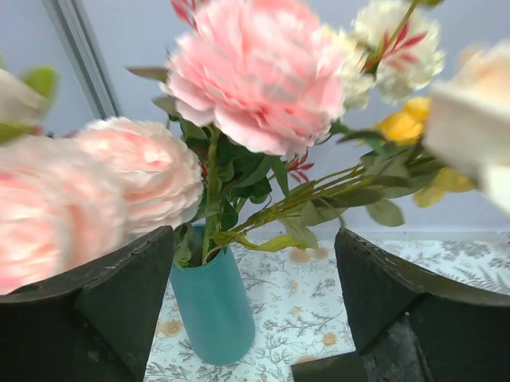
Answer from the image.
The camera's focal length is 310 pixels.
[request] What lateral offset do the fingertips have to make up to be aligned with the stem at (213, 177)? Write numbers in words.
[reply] Twenty-nine millimetres left.
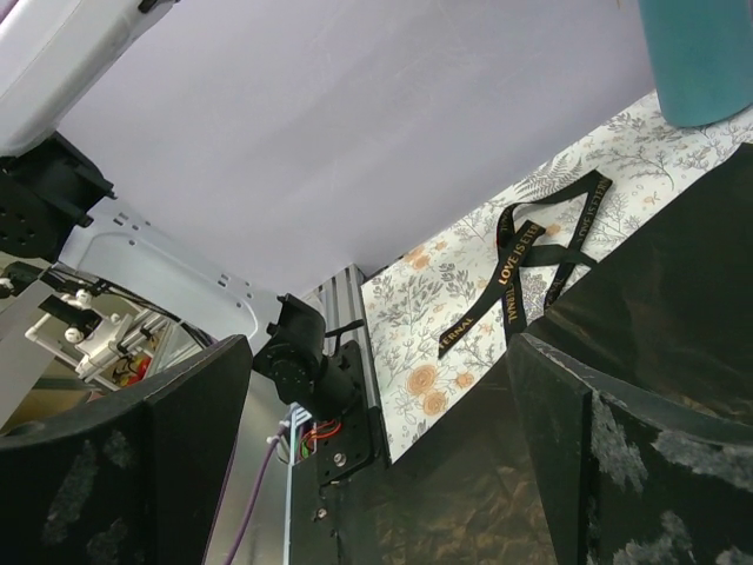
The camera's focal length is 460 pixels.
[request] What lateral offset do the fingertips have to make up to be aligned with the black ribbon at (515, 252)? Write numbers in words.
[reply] One hundred fifty-nine millimetres right.
